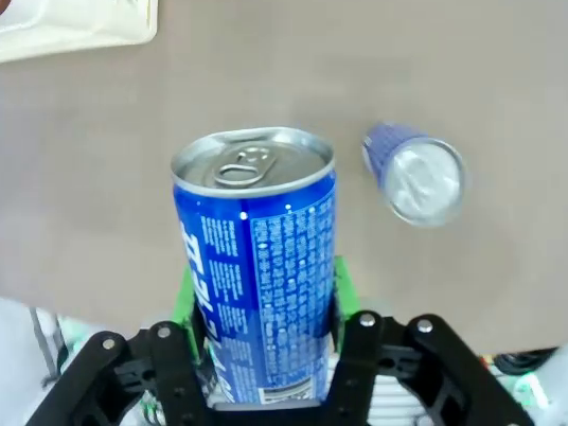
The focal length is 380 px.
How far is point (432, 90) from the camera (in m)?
0.324
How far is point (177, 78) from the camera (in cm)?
35.4
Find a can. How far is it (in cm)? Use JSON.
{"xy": [252, 188], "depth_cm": 11.1}
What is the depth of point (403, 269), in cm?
36.6
